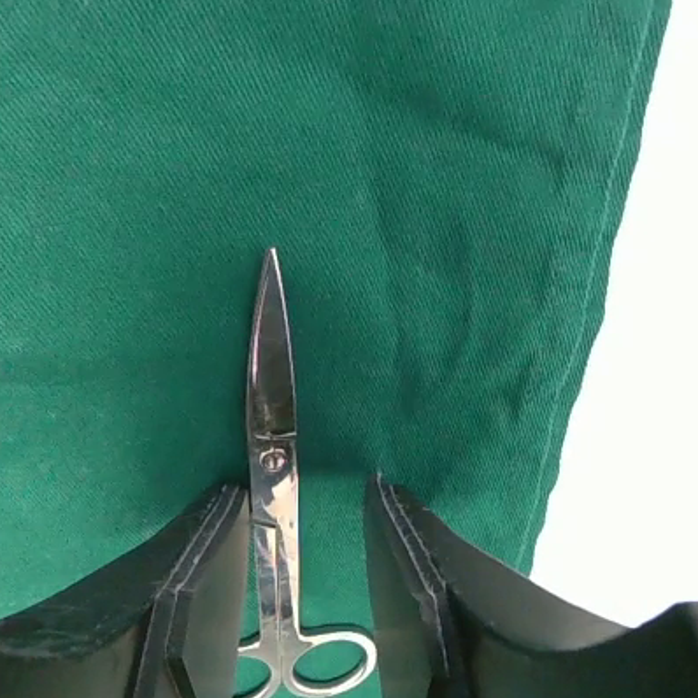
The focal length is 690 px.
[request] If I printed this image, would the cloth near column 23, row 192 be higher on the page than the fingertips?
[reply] Yes.
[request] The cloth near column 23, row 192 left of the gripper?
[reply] Yes.
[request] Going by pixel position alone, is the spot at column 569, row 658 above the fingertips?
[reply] No.
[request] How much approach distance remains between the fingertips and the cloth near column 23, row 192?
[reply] Approx. 0.3 in.
